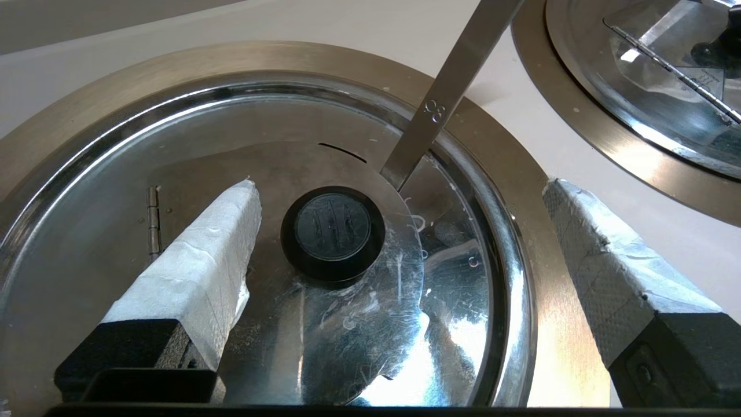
Is the breadth of the small black knob at (x=333, y=229) smaller than 10 cm? yes
